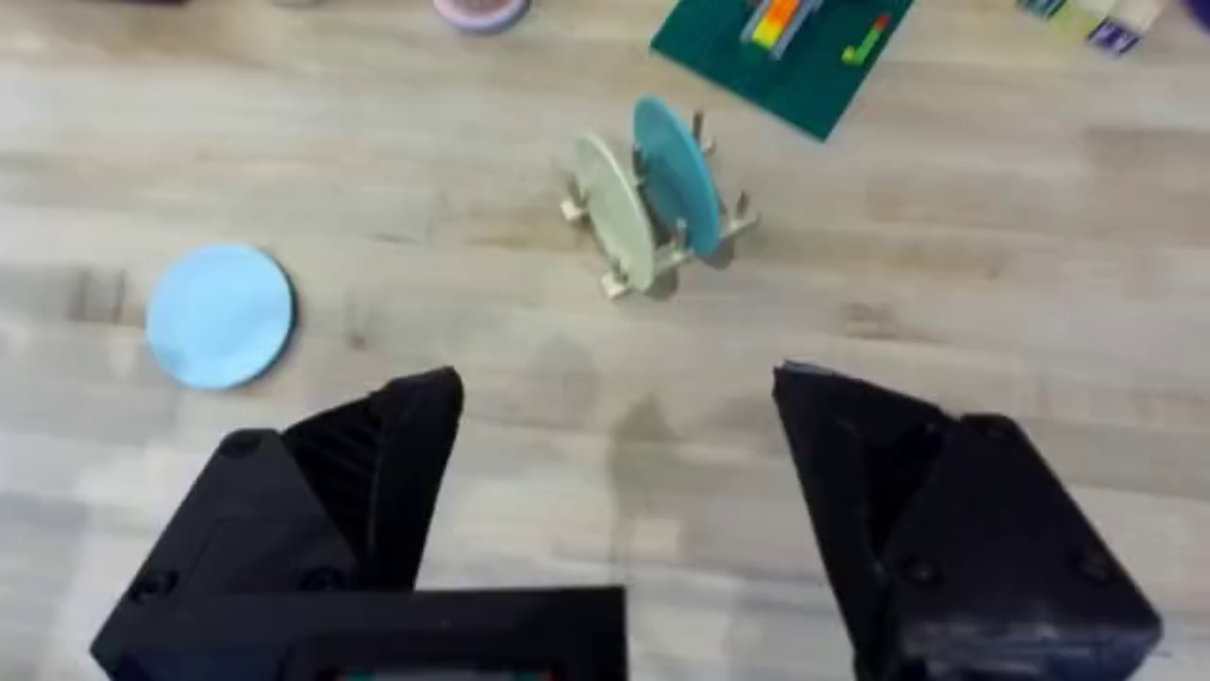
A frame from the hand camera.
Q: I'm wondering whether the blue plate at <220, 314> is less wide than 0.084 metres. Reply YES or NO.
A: NO.
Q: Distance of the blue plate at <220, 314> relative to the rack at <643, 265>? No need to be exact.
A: 0.34 metres.
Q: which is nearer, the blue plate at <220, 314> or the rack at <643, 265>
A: The rack.
